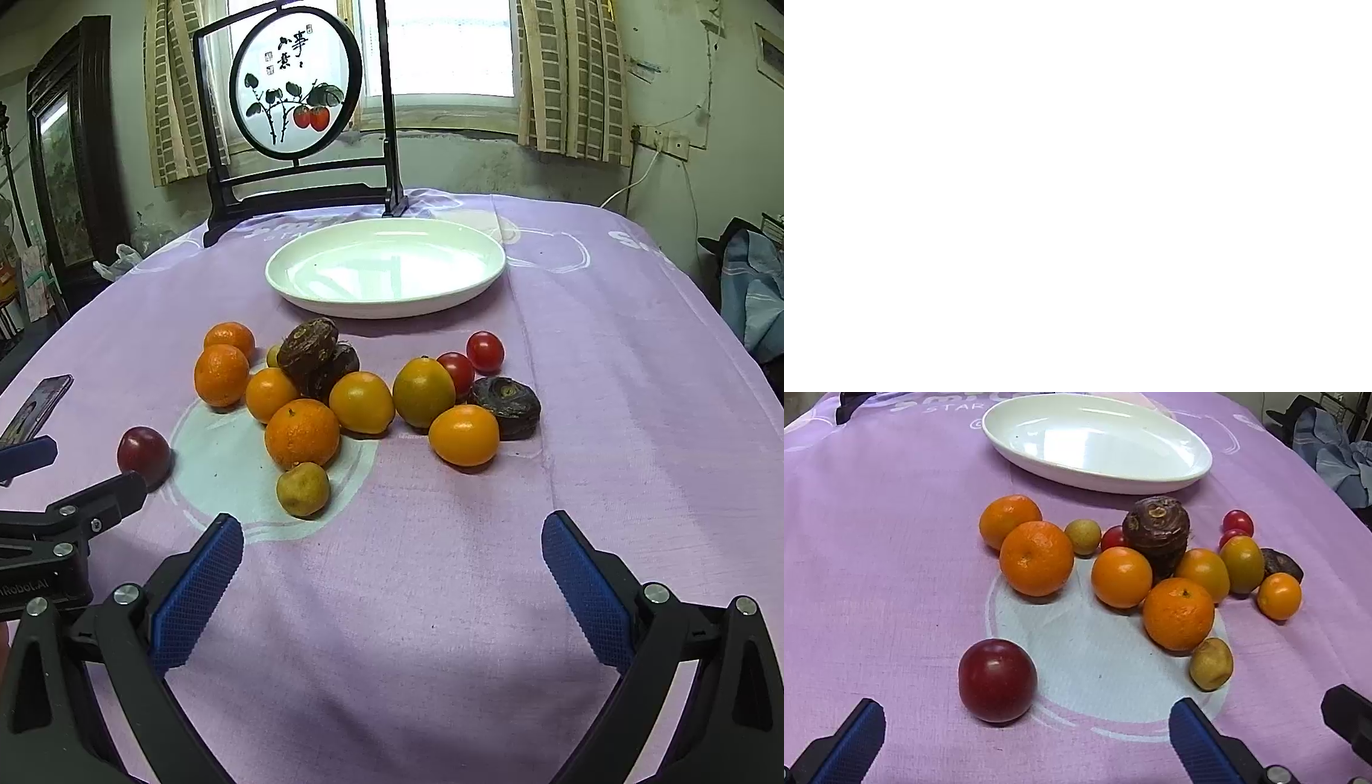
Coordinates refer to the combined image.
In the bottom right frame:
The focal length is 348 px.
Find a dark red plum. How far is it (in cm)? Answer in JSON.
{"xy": [997, 679], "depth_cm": 14.7}
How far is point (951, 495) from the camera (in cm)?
29.3
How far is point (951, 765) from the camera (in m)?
0.150
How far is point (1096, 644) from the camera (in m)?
0.197
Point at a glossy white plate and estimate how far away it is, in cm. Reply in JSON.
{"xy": [1096, 446], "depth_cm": 35.9}
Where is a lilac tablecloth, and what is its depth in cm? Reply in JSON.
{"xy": [834, 550], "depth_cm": 24.6}
